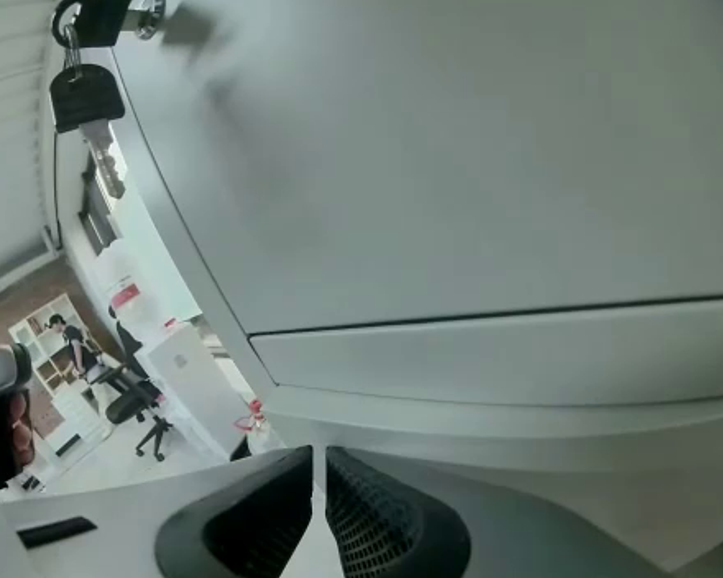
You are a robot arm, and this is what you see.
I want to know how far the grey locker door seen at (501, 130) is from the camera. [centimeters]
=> about 4.2 centimeters
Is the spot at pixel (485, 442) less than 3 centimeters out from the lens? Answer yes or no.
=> no
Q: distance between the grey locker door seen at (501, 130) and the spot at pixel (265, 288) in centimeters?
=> about 8.0 centimeters
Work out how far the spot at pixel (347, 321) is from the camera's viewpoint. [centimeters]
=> about 7.6 centimeters
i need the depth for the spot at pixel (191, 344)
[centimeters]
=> about 100.8 centimeters
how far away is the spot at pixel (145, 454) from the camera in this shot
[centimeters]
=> about 131.6 centimeters
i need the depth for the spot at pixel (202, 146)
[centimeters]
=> about 6.8 centimeters
